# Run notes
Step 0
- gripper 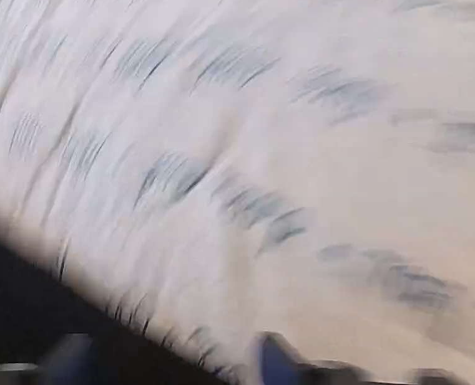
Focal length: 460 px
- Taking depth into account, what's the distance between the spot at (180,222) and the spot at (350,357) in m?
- roughly 0.105 metres
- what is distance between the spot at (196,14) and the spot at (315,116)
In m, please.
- roughly 0.117 metres
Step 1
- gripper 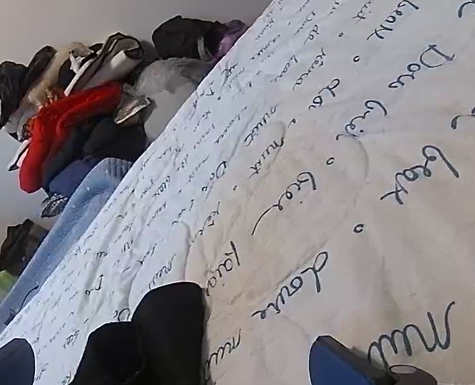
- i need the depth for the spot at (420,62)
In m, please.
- roughly 0.235 metres
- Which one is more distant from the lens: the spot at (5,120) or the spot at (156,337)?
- the spot at (5,120)
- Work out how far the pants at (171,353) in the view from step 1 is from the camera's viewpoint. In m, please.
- roughly 0.237 metres
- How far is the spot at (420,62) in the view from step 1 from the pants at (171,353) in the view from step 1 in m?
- roughly 0.207 metres
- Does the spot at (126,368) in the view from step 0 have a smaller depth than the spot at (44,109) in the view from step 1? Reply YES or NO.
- YES
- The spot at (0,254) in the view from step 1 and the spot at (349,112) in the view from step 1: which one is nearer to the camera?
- the spot at (349,112) in the view from step 1
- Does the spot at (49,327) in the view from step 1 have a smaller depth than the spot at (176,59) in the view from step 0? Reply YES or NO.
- NO
